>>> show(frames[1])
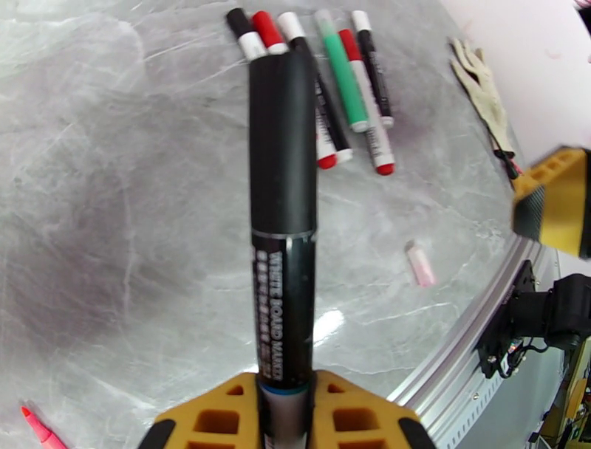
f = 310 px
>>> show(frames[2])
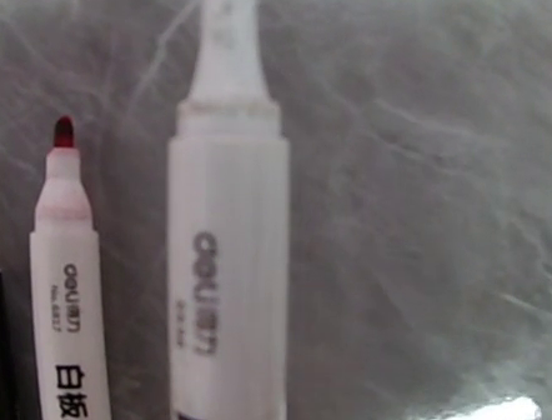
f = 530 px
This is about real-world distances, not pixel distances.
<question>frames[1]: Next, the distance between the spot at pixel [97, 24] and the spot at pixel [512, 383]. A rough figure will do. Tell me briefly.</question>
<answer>673 millimeters</answer>
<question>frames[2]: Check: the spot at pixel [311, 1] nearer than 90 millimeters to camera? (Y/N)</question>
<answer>N</answer>
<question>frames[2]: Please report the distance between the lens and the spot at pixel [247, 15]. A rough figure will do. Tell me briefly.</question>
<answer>Roughly 62 millimeters from the viewpoint.</answer>
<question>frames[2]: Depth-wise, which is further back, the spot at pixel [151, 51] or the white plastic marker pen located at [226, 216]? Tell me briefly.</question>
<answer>Looks like the spot at pixel [151, 51].</answer>
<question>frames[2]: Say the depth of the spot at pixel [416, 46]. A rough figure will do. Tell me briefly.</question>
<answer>About 118 millimeters from the camera.</answer>
